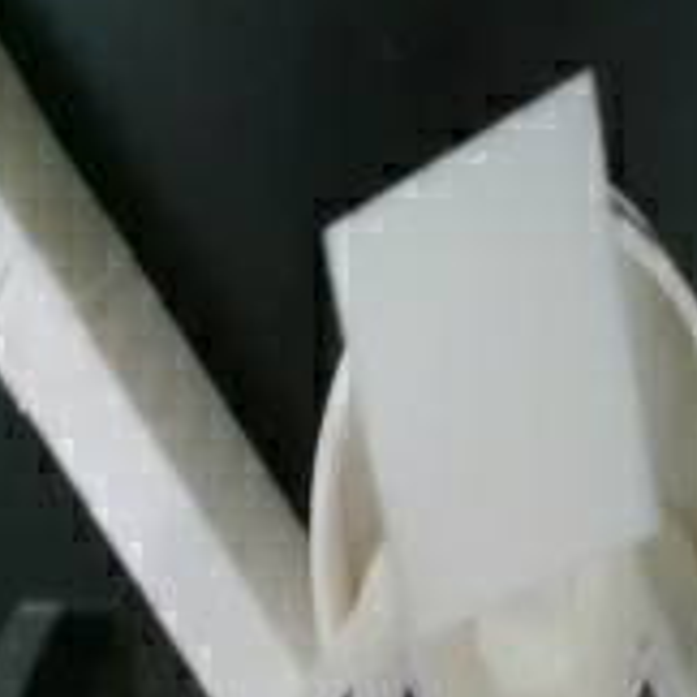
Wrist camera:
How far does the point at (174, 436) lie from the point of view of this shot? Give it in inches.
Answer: It's 6.9 inches away.
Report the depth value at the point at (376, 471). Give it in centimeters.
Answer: The camera is 9.3 centimeters from the point at (376, 471).
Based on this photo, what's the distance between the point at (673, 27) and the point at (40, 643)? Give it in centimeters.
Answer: Estimated: 15.3 centimeters.
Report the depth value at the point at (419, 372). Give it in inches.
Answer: Maybe 3.5 inches.
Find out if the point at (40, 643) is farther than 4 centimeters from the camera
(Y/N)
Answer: Y
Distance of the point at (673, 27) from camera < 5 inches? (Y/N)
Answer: N
